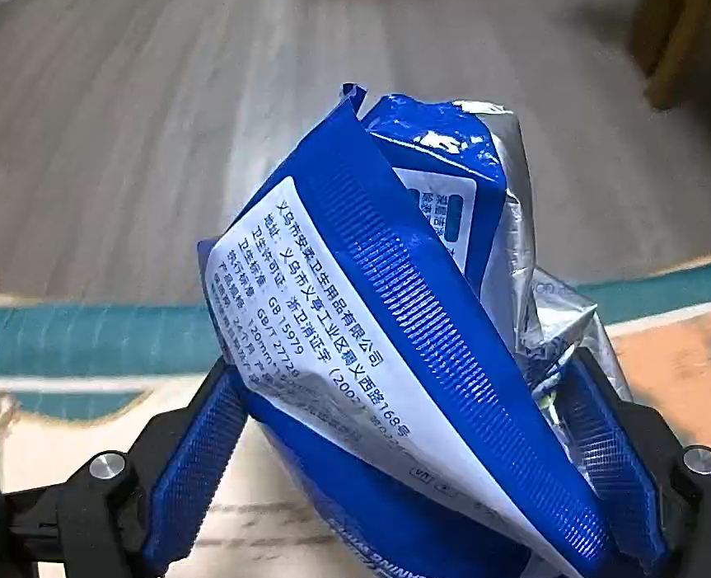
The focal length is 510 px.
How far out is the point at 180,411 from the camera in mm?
96

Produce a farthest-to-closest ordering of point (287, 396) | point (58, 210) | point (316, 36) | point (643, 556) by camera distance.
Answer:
point (316, 36) > point (58, 210) > point (287, 396) > point (643, 556)

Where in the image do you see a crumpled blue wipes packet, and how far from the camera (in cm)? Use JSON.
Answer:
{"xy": [407, 347], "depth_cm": 7.9}

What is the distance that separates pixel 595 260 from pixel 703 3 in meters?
0.434

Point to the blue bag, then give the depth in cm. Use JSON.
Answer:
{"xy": [407, 388], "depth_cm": 8.0}

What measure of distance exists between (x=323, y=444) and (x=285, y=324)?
28 mm

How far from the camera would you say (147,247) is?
23.28 inches

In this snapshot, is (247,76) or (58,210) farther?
(247,76)

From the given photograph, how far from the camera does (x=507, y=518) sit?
7.8 centimetres

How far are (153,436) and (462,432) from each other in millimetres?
57

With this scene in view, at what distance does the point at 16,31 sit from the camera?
1016 millimetres

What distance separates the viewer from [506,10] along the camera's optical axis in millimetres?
855

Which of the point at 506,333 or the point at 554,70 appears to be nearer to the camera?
the point at 506,333

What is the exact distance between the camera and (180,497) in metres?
0.080

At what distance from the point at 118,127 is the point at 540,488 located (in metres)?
0.824

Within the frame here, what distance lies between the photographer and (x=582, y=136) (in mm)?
651

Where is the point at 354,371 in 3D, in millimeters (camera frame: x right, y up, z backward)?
(0, -14, -83)

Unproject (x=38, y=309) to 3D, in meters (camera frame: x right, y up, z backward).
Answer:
(-0.194, -0.018, -0.266)

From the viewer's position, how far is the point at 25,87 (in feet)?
2.752
